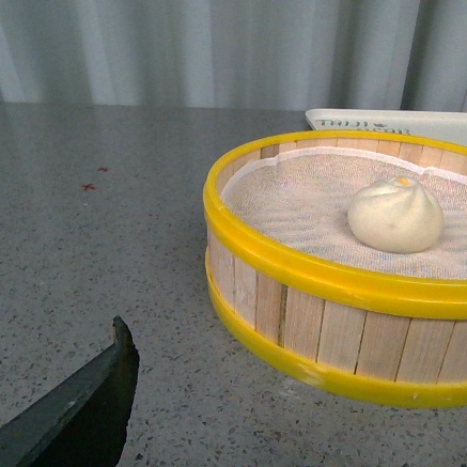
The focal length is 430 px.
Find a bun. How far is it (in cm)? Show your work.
Pixel: (395, 214)
Opposite edges: (347, 215), (442, 215)
Size in pixels = 442 − 347 = 95 px
Physical size ≈ 5.7 cm
Distance = focal length × physical size / size in pixels = 430 × 5.7 / 95 = 25.8 cm
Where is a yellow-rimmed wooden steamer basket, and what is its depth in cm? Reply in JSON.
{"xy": [359, 325], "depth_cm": 17.7}
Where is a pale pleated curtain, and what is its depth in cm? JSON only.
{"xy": [252, 52], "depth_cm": 68.5}
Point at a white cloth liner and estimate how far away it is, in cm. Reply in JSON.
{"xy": [284, 203], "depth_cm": 30.9}
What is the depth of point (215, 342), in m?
0.23
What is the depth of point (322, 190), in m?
0.33
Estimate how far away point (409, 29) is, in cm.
65.8
